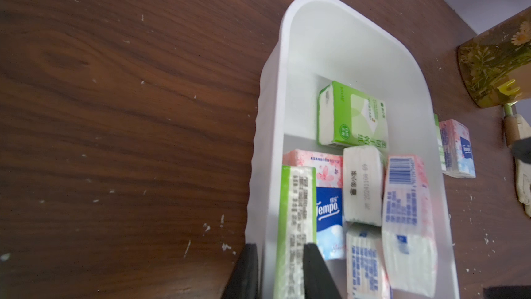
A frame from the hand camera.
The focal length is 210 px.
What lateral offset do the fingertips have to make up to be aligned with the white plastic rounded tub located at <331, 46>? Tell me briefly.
Roughly 41 mm right for the white plastic rounded tub.

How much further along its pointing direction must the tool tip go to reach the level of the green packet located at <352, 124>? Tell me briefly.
The green packet located at <352, 124> is 101 mm ahead.

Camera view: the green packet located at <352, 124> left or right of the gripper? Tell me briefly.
The green packet located at <352, 124>? right.

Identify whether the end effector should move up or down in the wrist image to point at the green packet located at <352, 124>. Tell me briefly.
Needs to go up.

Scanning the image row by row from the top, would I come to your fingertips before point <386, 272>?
Yes.

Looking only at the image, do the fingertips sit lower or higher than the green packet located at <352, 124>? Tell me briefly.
The fingertips are lower in the image.

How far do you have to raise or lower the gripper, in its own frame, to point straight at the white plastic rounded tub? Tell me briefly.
Moving 67 mm up aligns it.

